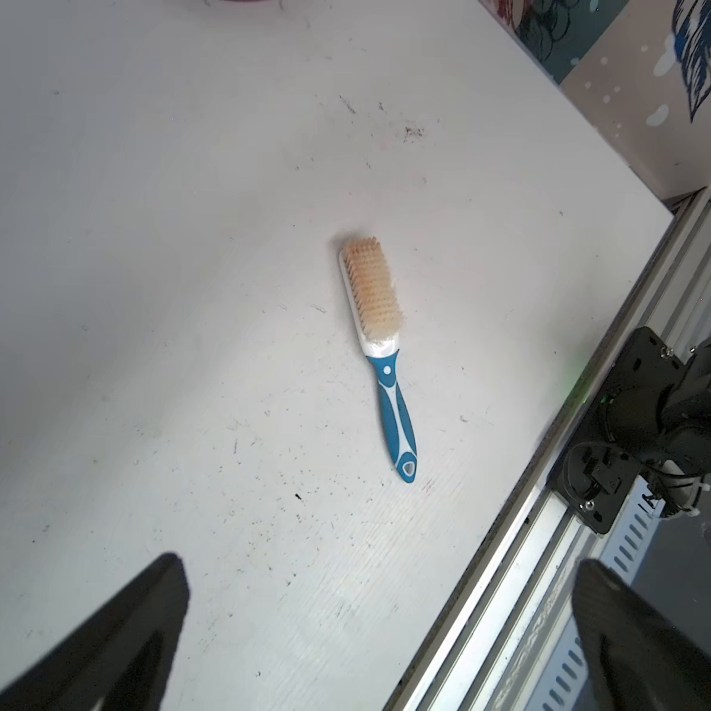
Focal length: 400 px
Would you say the brush at (379, 327) is less than 60 cm from the gripper's fingertips?
[a] Yes
[b] No

a

Along the gripper's pointing direction, how far is the fingertip plane from the metal rail at (530, 555)?
[a] 8.4 cm
[b] 17.5 cm

b

How much lateral travel brings the tool tip in line with the metal rail at (530, 555)?
[a] left 13.1 cm
[b] right 13.1 cm

b

